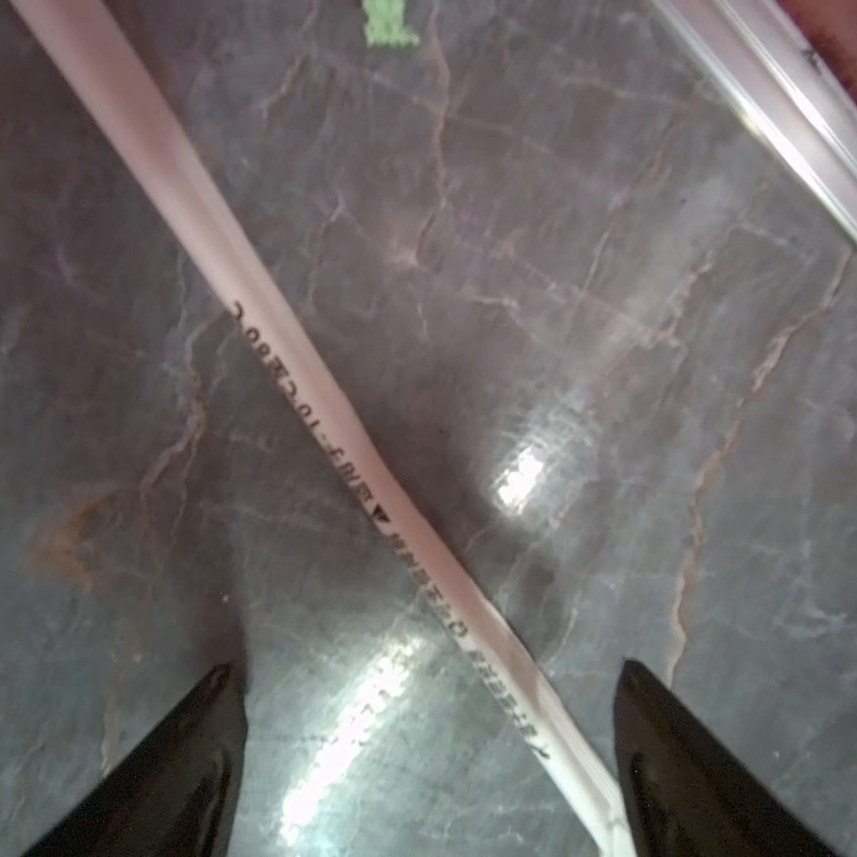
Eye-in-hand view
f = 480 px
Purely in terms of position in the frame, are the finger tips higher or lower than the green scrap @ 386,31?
The finger tips are lower in the frame.
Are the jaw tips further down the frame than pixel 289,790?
No.
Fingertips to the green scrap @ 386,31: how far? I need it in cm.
I estimate 11.6 cm.
